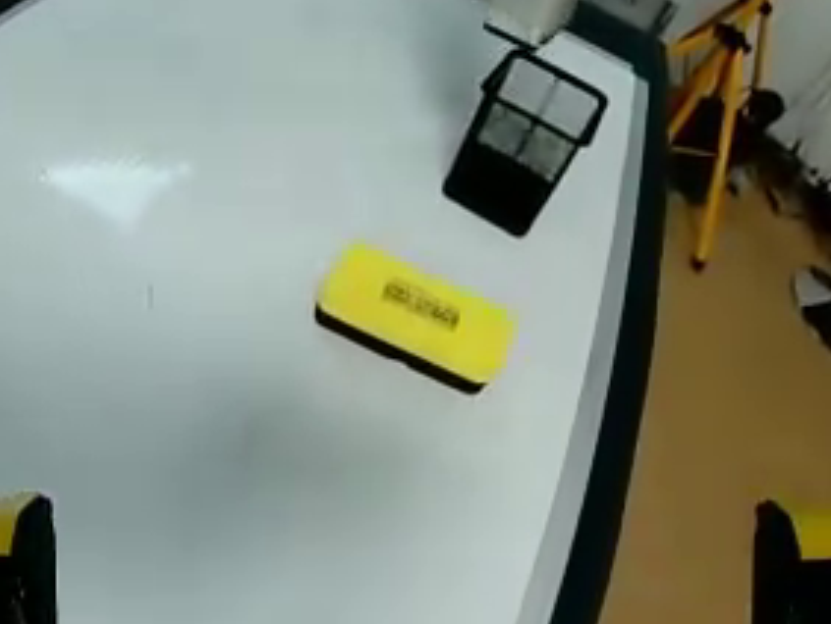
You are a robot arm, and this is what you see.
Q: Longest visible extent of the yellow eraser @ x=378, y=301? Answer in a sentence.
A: I'd guess 4.2 in.
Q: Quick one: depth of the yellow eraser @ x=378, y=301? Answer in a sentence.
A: It's 13.6 in away.
